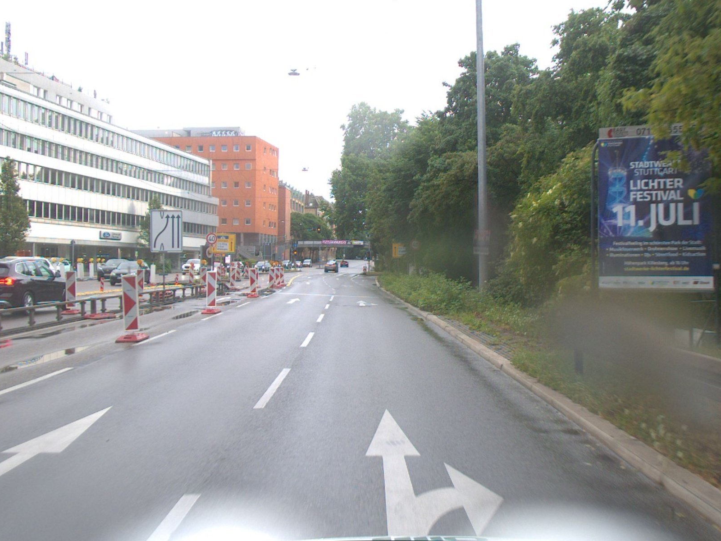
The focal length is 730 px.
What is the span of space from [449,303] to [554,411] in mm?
15271

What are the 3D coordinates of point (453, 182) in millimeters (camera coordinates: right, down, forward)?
(3865, -3483, 29994)

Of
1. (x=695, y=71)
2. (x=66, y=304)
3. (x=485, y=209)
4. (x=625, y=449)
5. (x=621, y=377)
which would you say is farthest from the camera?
(x=485, y=209)

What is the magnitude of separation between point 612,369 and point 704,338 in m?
5.31

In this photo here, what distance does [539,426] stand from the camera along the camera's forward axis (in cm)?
700

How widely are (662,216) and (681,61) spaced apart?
5741 mm

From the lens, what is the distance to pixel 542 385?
8.94 m

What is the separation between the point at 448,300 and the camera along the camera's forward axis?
2257 cm

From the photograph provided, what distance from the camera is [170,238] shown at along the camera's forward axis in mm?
29479

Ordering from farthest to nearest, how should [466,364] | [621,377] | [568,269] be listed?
[568,269] → [466,364] → [621,377]

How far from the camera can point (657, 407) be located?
6.76 metres

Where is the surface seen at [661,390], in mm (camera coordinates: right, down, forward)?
(3074, 1164, 7309)

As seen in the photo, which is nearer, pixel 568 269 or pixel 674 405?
pixel 674 405

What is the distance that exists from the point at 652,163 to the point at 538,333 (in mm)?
4321

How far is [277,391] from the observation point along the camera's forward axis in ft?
29.1

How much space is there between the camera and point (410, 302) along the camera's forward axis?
30.0m

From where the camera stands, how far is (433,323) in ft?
65.8

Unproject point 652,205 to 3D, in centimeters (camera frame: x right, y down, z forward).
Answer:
(479, -102, 1174)

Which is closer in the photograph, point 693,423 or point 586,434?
point 693,423

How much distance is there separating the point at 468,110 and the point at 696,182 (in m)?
25.2

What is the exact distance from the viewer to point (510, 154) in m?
29.1

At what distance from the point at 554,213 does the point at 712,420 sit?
11781 millimetres
